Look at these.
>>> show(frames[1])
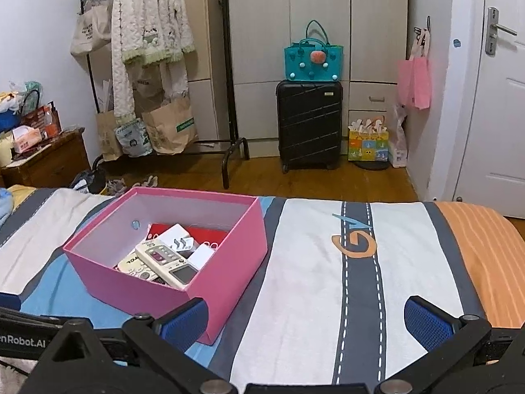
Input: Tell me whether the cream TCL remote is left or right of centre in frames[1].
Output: Left.
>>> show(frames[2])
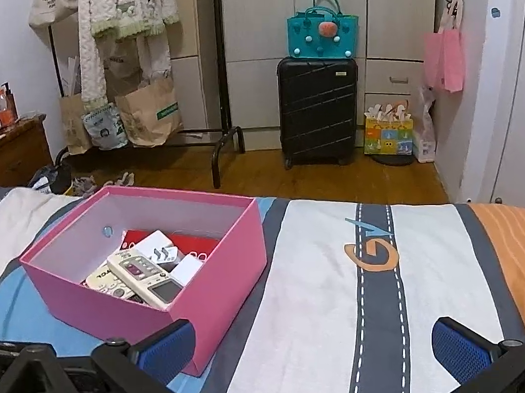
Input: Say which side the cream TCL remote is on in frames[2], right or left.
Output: Left.
